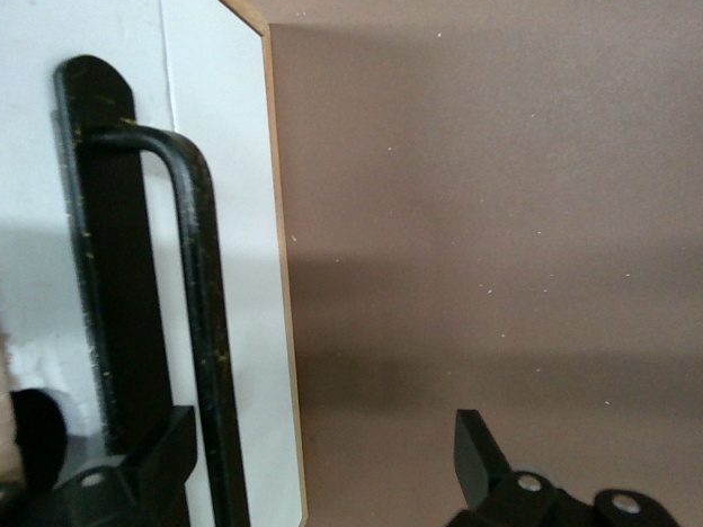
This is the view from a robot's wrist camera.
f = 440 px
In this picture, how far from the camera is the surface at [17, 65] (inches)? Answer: Around 4in.
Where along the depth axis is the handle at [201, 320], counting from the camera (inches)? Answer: Somewhere near 5in.
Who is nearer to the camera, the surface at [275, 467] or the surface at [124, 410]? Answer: The nearer one is the surface at [124, 410].
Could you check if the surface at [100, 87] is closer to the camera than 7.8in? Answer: Yes.
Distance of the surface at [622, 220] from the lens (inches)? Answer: Approximately 10in.
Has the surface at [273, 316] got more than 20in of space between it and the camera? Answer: No.
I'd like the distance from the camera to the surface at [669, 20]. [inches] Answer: The depth is 9in.
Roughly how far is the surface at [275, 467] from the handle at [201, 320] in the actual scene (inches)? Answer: Roughly 7in.
